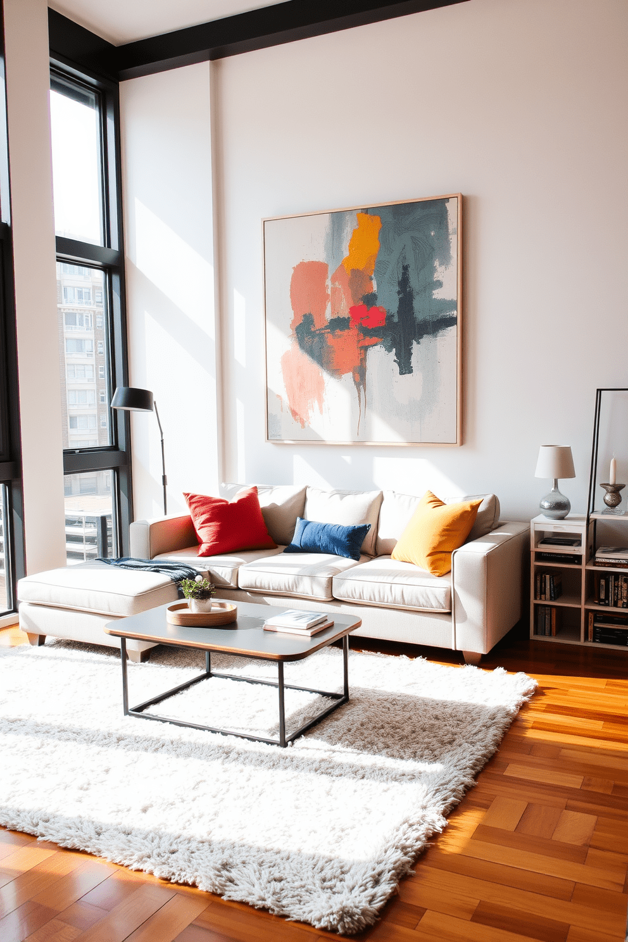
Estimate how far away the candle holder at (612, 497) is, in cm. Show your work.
Edges: (614, 483), (614, 514)
True size ≈ 17.1 cm
Apparent size = 514 - 483 = 31 px
Focal length ≈ 760 px
Depth = focal length · true size / apparent size = 760 · 17.1 / 31 = 419.2 cm
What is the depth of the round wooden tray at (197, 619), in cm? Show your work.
Edges: (166, 615), (237, 611)
True size ≈ 31.2 cm
Apparent size = √((237 - 166)² + (615 - 611)²) = 71 px
Depth = focal length · true size / apparent size = 760 · 31.2 / 71 = 334.0 cm
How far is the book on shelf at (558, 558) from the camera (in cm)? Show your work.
Edges: (535, 556), (582, 559)
True size ≈ 26.2 cm
Apparent size = √((582 - 535)² + (559 - 556)²) = 47 px
Depth = focal length · true size / apparent size = 760 · 26.2 / 47 = 423.7 cm
